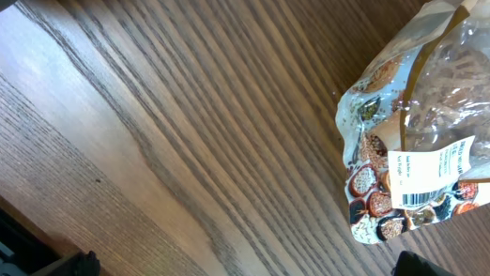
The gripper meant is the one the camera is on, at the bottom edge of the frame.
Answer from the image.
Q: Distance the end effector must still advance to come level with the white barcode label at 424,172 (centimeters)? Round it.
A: about 7 cm
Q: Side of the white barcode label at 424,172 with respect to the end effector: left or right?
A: right
